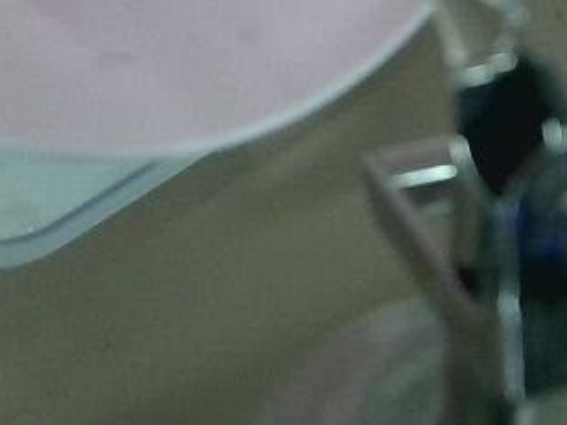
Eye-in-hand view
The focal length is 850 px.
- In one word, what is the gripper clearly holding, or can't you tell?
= Unclear
- camera to pixel <74, 335> distance pls
I need it in mm. Leave out the unit.
= 270
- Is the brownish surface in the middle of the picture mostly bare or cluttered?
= Mostly bare
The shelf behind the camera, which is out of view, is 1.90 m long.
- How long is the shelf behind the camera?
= The shelf behind the camera is 1.90 m long.
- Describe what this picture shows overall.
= This is a dim, blurry close-up of a brownish surface. A pale pink rounded object with a light rim fills the upper left, partly covering a pale object with a rounded corner and a raised edge. On the right are blurred angular parts in pinkish, black and metallic tones, and another pale pinkish round shape sits at the bottom.
